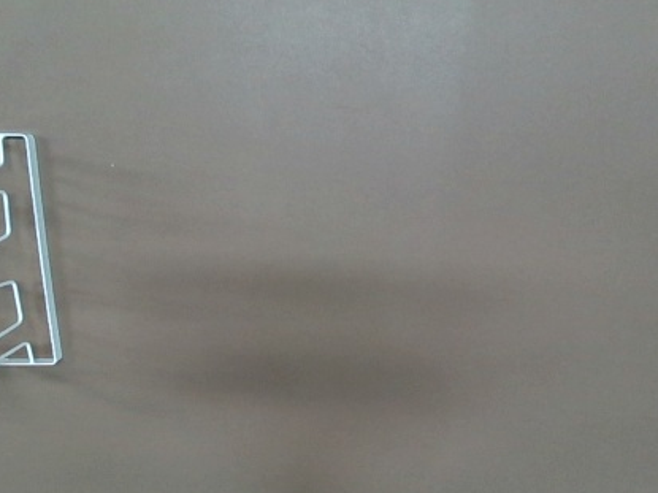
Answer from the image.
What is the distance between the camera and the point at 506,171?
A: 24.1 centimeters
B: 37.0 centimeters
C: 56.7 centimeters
C
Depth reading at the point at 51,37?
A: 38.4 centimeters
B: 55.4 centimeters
B
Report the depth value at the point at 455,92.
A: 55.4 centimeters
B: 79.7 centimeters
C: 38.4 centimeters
A
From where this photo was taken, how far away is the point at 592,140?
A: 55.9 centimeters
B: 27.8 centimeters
A
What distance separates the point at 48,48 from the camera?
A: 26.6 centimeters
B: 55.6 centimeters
B
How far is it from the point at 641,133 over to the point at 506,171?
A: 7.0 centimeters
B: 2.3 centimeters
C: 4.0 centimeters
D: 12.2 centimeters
D
